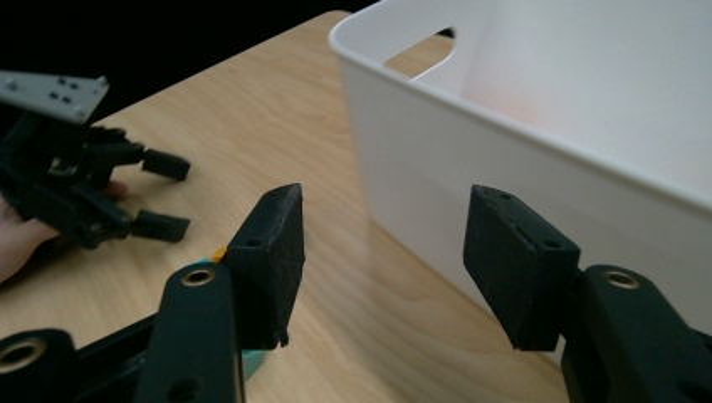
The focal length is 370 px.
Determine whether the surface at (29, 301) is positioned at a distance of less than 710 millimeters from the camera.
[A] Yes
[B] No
[A] Yes
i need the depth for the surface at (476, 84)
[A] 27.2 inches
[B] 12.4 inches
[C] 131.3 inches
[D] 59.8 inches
[B] 12.4 inches
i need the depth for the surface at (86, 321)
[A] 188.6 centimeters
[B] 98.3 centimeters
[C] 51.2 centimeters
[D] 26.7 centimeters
[D] 26.7 centimeters
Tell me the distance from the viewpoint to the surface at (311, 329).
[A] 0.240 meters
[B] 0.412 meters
[A] 0.240 meters
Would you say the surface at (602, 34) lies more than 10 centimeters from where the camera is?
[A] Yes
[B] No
[A] Yes
